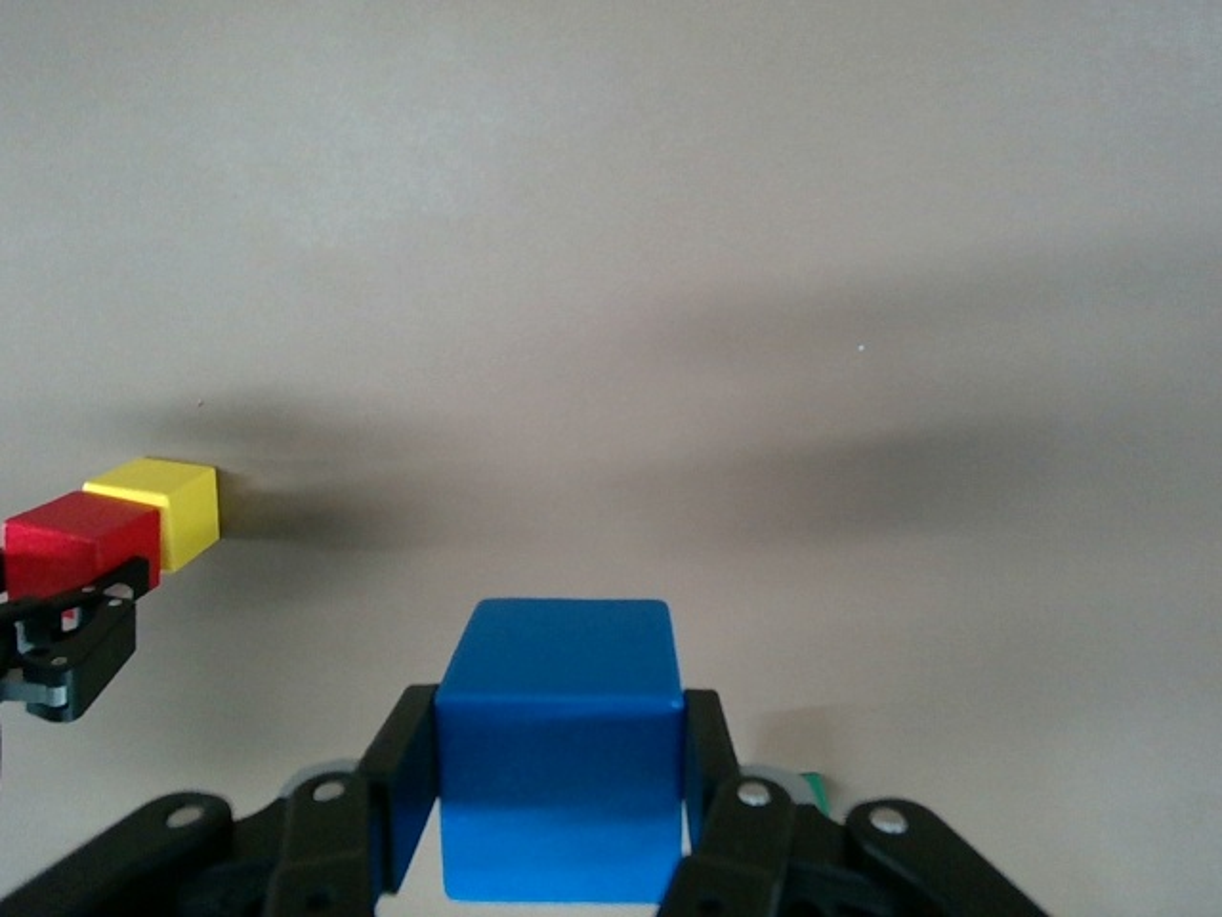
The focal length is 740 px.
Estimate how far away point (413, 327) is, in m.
0.417
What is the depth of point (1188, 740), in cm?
46.6
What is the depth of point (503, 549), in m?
0.457
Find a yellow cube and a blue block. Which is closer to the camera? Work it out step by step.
Yellow cube: at (165, 507), depth ≈ 41.4 cm
Blue block: at (560, 767), depth ≈ 14.5 cm
Compare the depths: 14.5 < 41.4
Closer to the camera: blue block
